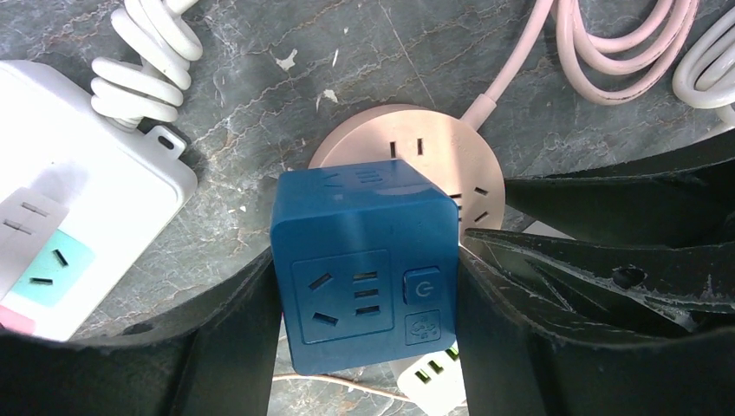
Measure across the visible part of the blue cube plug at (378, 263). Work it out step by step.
True size ≈ 5.8 cm
Opposite edges: (277, 275), (457, 255)
Size in pixels = √((457 - 277)² + (275 - 255)²) = 181 px
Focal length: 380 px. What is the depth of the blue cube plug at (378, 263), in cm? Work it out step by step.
Distance = focal length × true size / size in pixels = 380 × 5.8 / 181 = 12.2 cm
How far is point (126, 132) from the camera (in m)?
0.153
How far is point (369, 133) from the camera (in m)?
0.165
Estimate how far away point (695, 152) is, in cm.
13.5
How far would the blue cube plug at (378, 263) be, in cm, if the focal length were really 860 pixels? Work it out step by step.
Distance = focal length × true size / size in pixels = 860 × 5.8 / 181 = 27.6 cm
